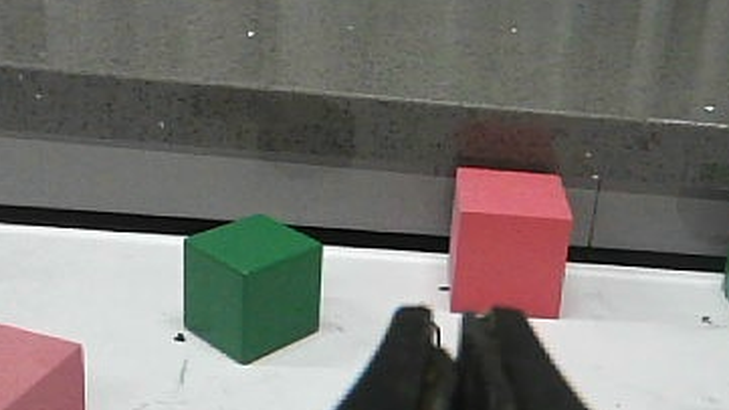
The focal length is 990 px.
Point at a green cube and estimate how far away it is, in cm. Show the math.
Pixel: (251, 269)
Edges: (253, 217), (253, 358)
Size in pixels = 358 − 217 = 141 px
Physical size ≈ 7.0 cm
Depth = focal length × physical size ÷ size in pixels = 990 × 7.0 ÷ 141 = 49.1 cm
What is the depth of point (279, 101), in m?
0.553
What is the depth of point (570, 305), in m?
0.545
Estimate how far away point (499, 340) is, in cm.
11.2
